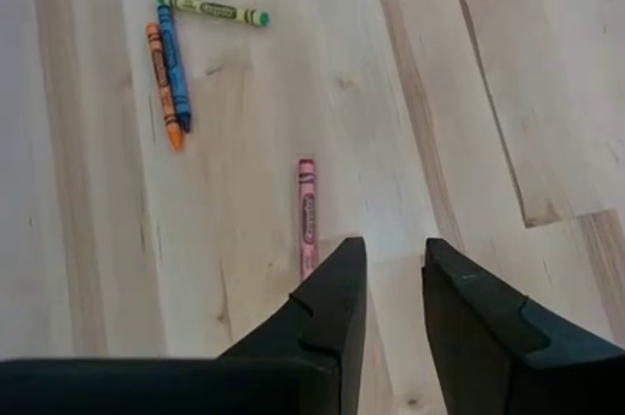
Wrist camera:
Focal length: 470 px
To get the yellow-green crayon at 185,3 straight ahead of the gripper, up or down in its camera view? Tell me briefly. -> Up in the wrist-cam view.
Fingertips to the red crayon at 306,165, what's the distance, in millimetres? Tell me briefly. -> 167 mm in a straight line.
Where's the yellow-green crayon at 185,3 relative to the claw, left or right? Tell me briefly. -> Left, I think.
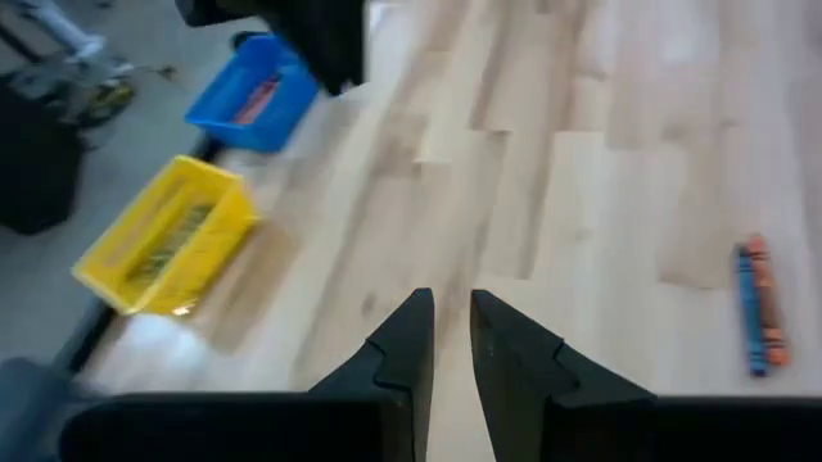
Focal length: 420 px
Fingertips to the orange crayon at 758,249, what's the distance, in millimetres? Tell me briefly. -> 285 mm in a straight line.
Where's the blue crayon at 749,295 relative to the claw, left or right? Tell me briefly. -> Right, I think.
